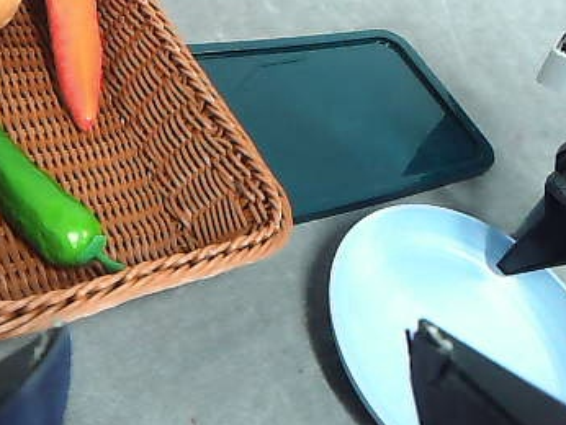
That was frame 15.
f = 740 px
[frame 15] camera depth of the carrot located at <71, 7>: 455 mm.
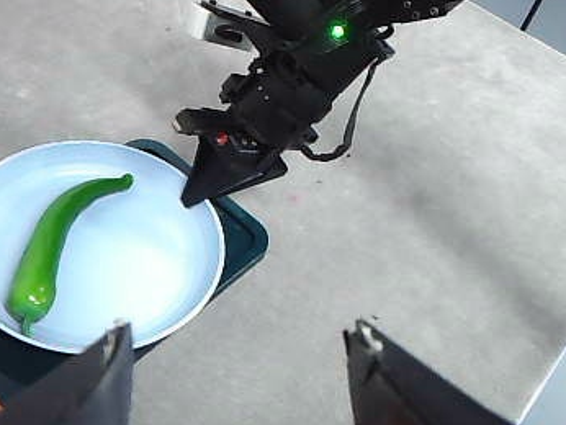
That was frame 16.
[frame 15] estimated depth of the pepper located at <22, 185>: 371 mm.
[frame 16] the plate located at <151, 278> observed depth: 573 mm.
